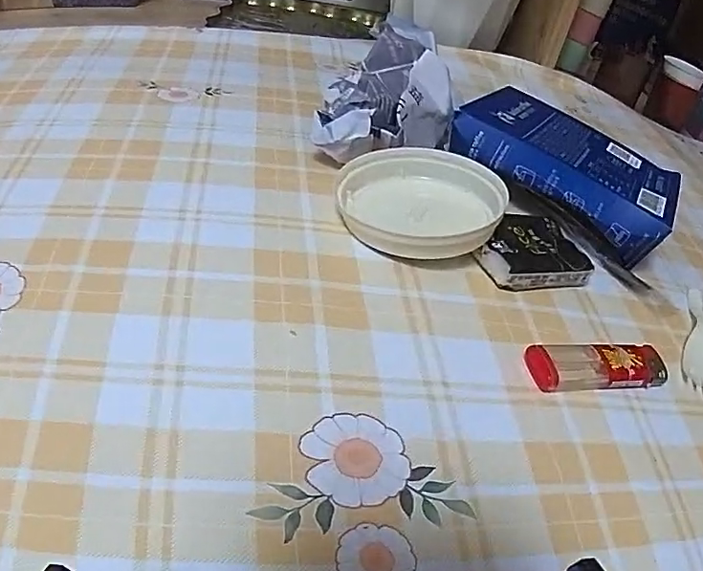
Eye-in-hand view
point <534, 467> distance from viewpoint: 21.5 centimetres
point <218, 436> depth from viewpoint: 19.4 centimetres
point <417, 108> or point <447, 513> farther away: Point <417, 108>
